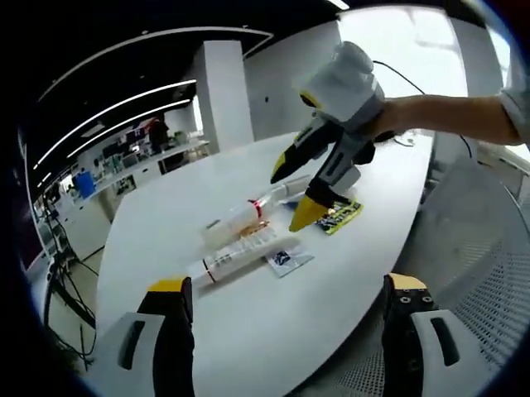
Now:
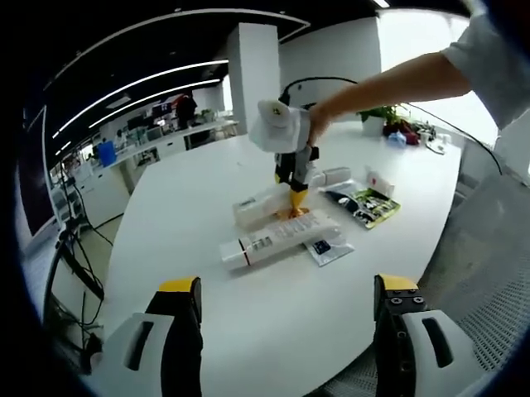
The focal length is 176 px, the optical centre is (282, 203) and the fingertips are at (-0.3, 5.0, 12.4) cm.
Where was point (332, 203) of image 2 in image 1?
[292, 214]
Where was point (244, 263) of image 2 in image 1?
[210, 281]
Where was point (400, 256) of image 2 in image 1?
[364, 257]
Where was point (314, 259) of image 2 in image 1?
[274, 270]
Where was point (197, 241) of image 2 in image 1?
[170, 265]
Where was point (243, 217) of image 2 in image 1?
[211, 237]
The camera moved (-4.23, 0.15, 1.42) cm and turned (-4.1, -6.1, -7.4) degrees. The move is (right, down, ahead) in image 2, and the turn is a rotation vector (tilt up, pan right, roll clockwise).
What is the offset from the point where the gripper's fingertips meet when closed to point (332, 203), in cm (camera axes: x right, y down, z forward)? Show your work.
Same point in image 1: (292, 214)
Lens distortion: small
Corrected for the turn = (292, 214) rotated by (4.1, 6.1, 7.4) degrees = (310, 204)
Disparity in x = 310 - 332 = -22 px
Pixels from centre = 310 - 282 = 28 px
Depth = (focal length · move right - pixels from centre · move ahead) / disparity = (176 · (-4.23) - 28 · 1.42) / (-22) = (-744.48 - 39.76) / (-22) = -784.24 / (-22) = 35.6 cm
Right of the camera ≈ 10.3 cm
Down from the camera ≈ 0.0 cm
Offset = (right, down, depth) - fingertips = (10.3, 0.0, 35.6) - (-0.3, 5.0, 12.4) = (10.6, -5.0, 23.2) cm
If I closed now, would that point be between the fingertips? no
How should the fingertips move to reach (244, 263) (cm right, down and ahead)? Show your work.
Same point in image 1: (210, 281)
Lens distortion: too large to triangulate
Estimated depth ≈ 22.8 cm
Right of the camera ≈ -5.2 cm
Down from the camera ≈ 8.2 cm
Offset = (right, down, depth) - fingertips = (-5.2, 8.2, 22.8) - (-0.3, 5.0, 12.4) = (-4.9, 3.2, 10.4) cm
If I closed now, would that point be between the fingertips? no
